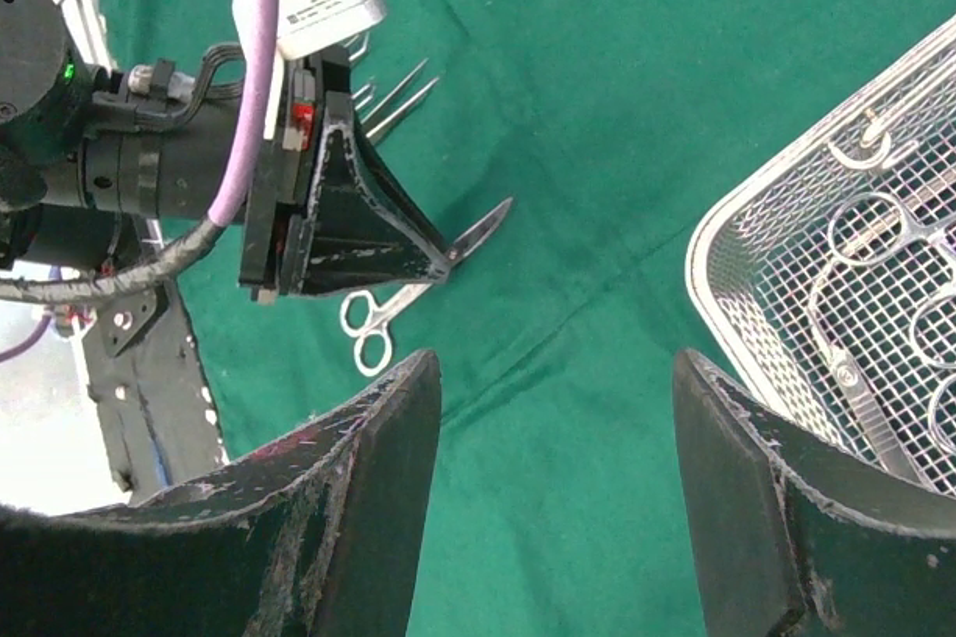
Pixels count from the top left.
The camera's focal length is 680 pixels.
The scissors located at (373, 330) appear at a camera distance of 39 cm.
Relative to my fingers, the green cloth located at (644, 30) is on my right.
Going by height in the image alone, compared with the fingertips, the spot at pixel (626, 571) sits lower.
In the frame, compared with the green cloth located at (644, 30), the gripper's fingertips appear lower.
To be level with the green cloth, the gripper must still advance 23 cm.
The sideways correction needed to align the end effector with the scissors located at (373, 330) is 11 cm to the left.
